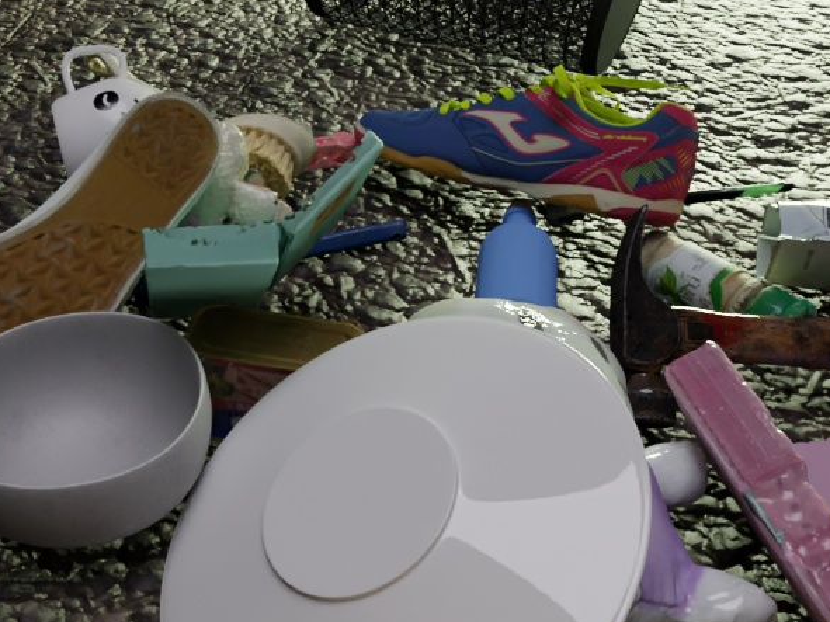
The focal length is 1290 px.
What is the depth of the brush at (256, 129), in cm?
94.9
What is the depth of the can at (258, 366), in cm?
68.8
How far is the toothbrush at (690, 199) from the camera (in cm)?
88.2
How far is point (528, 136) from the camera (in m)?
0.810
